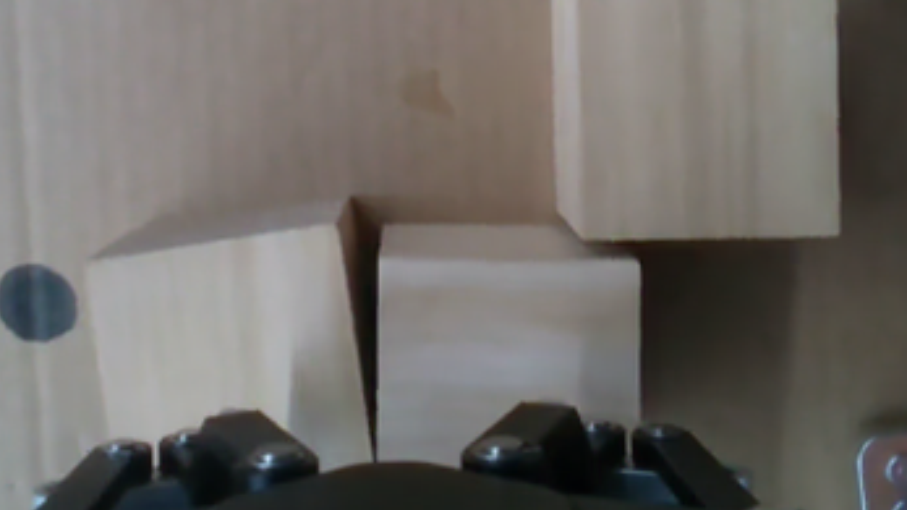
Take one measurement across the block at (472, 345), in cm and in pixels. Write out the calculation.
Actual size ≈ 6.0 cm
Edges: (380, 345), (639, 345)
Apparent size = 639 − 380 = 259 px
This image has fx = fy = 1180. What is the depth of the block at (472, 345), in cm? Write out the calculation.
Distance = focal length × actual size / apparent size = 1180 × 6.0 / 259 = 27.3 cm
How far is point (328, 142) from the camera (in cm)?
33.0
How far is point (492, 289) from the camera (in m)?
0.272
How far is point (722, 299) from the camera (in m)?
0.331
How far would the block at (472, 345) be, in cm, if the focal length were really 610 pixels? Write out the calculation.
Distance = focal length × actual size / apparent size = 610 × 6.0 / 259 = 14.1 cm
